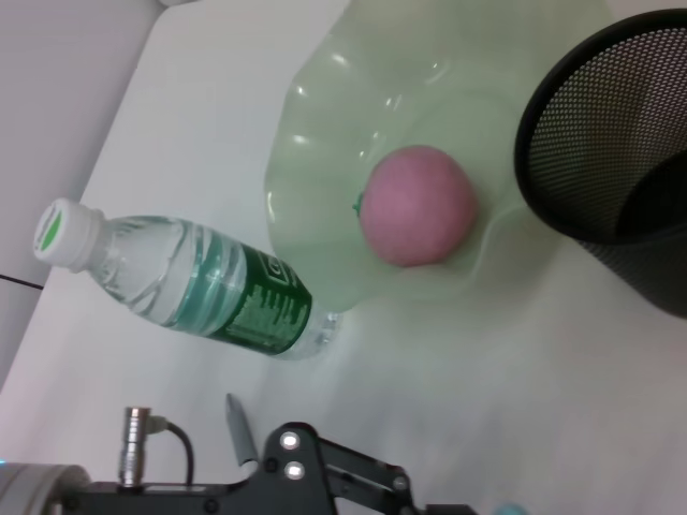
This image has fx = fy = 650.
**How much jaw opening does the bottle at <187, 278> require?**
The bottle at <187, 278>: about 5.6 cm.

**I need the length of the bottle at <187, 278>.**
It comes to about 17.9 cm.

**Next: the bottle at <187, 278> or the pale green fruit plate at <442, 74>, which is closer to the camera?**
The bottle is closest.

